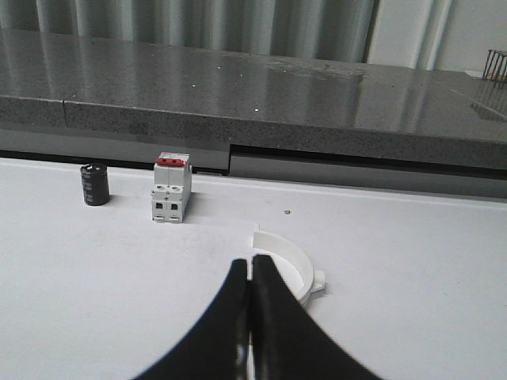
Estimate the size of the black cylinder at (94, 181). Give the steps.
Physical size ≈ 5.3 cm
Endpoints: (92, 163), (97, 205)
Apparent size = sqrt((97 - 92)^2 + (205 - 163)^2) = 42 px
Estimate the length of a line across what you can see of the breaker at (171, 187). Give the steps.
Physical size ≈ 8.4 cm
Endpoints: (168, 221), (175, 153)
Apparent size = sqrt((175 - 168)^2 + (221 - 153)^2) = 68 px
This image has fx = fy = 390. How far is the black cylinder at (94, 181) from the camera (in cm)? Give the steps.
Depth = focal length * physical size / apparent size = 390 * 5.3 / 42 = 49.2 cm
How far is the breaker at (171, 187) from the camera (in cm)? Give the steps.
Depth = focal length * physical size / apparent size = 390 * 8.4 / 68 = 48.2 cm
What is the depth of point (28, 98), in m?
0.541
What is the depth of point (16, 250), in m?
0.404
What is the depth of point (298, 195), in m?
0.558
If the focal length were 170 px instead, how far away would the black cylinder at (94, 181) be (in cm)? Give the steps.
Depth = focal length * physical size / apparent size = 170 * 5.3 / 42 = 21.5 cm
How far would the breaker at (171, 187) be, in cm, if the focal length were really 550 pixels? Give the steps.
Depth = focal length * physical size / apparent size = 550 * 8.4 / 68 = 67.9 cm
